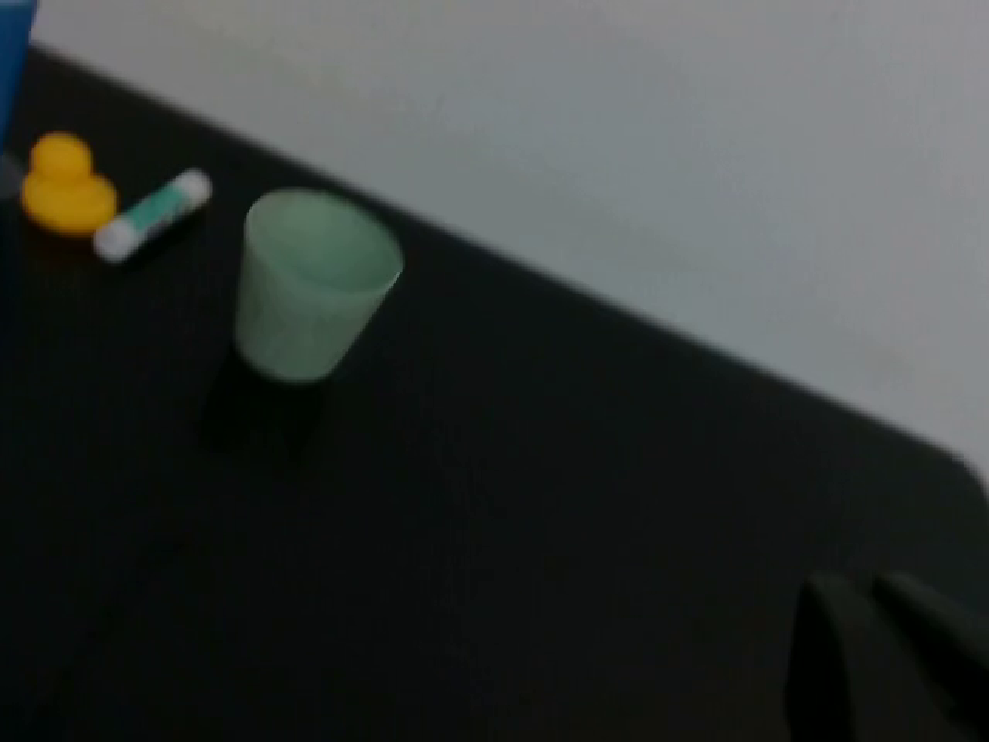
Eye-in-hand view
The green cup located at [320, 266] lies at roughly 22.9 inches from the camera.
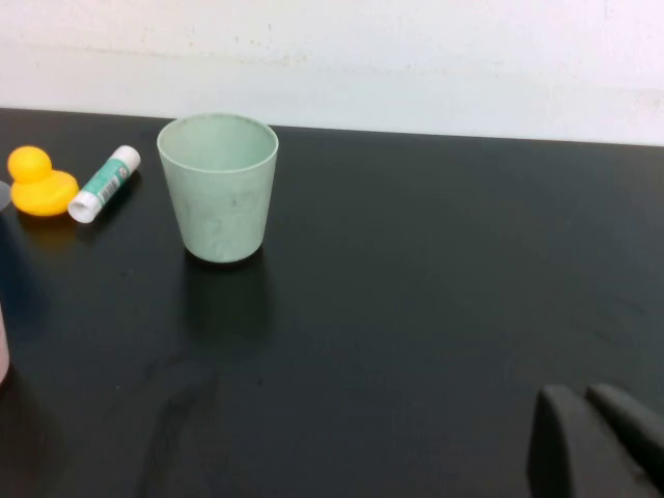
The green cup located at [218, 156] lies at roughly 20.8 inches from the camera.
